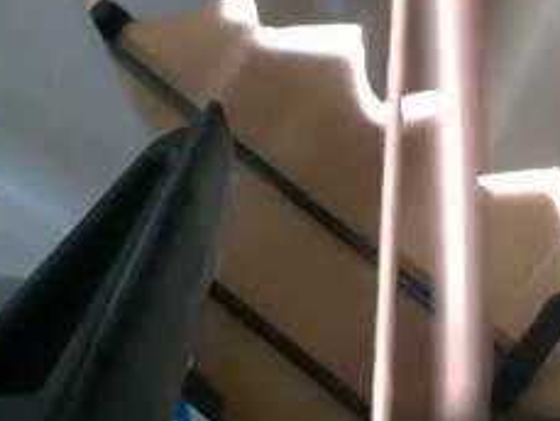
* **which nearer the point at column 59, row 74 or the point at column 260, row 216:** the point at column 59, row 74
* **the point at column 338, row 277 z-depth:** 95.9 cm
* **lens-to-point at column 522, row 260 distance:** 93.7 cm
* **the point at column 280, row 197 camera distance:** 98.9 cm
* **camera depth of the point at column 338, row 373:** 95.1 cm
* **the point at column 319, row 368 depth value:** 95.9 cm
